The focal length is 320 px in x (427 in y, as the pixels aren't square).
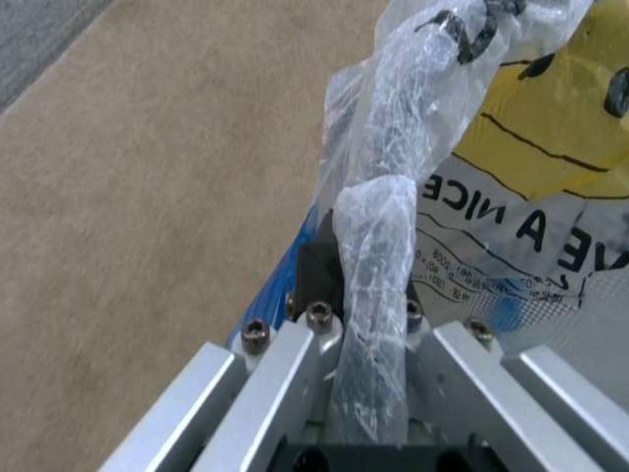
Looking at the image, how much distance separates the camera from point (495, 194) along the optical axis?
179 mm

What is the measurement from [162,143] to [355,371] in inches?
17.94

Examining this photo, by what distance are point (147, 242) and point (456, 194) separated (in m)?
0.373

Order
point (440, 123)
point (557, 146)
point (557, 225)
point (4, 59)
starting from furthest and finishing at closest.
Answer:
point (4, 59) → point (557, 225) → point (557, 146) → point (440, 123)

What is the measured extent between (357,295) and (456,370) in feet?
0.099

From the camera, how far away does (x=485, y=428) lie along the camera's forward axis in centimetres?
7.0

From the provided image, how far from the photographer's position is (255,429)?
0.211 feet

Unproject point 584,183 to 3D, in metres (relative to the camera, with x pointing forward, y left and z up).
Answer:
(0.156, -0.131, 0.020)

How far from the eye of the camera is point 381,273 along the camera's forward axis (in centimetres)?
9.5

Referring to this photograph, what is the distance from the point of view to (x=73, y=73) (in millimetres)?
474

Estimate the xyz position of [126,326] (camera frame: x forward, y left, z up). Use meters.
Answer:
(0.372, 0.223, -0.078)

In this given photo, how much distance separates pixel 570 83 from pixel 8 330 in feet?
1.684

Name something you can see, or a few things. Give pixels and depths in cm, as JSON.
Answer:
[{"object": "crinkled printed bag", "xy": [525, 164], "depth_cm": 16.1}]

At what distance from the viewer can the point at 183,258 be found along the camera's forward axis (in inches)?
16.14

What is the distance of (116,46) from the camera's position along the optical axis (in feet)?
1.652

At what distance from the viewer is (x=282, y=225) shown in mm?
447

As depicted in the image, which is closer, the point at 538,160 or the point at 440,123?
the point at 440,123

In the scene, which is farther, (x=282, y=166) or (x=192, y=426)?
(x=282, y=166)
